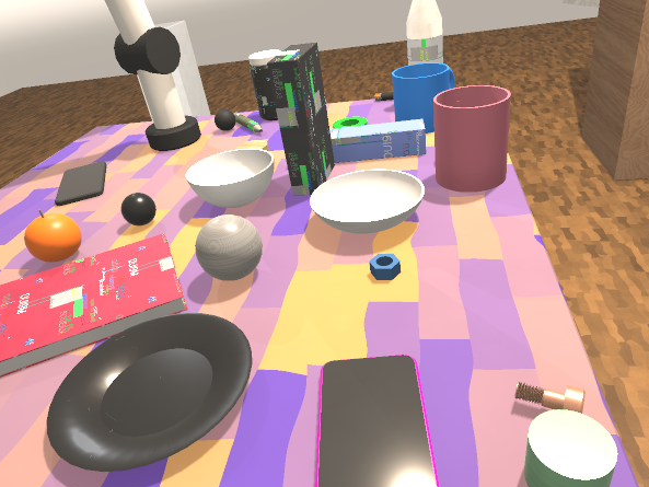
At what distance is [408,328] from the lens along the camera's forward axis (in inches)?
16.08

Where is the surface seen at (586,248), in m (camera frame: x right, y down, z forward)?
(0.843, 0.018, 1.590)

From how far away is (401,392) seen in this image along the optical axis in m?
0.34

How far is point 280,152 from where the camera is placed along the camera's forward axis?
31.37 inches

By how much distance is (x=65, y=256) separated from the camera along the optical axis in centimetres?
58.0

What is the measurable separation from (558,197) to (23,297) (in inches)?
72.68

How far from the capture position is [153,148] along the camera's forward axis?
35.12 inches

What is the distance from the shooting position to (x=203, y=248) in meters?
0.47

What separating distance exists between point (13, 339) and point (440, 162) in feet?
1.60

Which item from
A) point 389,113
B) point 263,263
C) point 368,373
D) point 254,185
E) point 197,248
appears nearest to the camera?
point 368,373

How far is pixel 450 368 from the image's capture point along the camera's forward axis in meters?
0.37

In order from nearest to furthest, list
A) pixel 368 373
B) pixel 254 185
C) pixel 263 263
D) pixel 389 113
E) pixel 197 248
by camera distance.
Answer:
pixel 368 373, pixel 197 248, pixel 263 263, pixel 254 185, pixel 389 113

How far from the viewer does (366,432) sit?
1.051ft

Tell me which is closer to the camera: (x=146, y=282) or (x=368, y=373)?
(x=368, y=373)

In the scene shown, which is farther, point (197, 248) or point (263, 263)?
point (263, 263)

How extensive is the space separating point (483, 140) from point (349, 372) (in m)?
0.33

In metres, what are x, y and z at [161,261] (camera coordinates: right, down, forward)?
(-0.175, 0.019, 0.529)

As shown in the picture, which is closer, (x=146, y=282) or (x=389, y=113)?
(x=146, y=282)

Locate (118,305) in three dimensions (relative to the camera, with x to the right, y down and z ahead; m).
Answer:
(-0.196, 0.059, 0.469)

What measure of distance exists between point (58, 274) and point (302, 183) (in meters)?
0.30

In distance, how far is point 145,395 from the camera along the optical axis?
15.05 inches

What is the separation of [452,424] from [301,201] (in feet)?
1.22

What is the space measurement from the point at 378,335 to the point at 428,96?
18.26 inches
